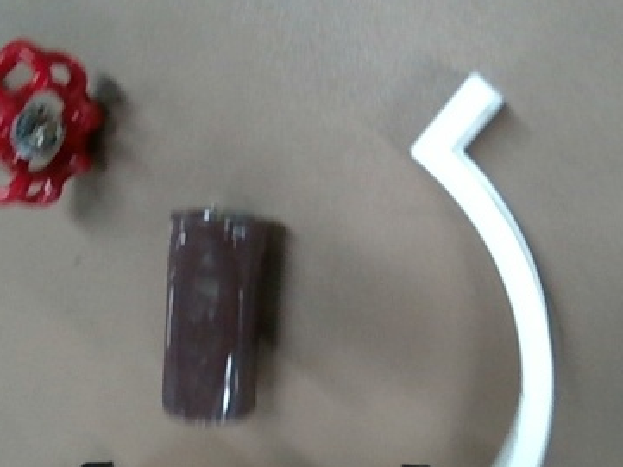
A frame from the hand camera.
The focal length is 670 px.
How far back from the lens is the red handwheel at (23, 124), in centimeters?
19.0
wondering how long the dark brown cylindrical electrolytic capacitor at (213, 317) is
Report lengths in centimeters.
6.3
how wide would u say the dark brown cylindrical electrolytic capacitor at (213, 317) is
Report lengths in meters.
0.028
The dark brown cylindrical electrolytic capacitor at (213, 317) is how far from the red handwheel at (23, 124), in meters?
0.077
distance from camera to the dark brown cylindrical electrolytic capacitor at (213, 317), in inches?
7.8
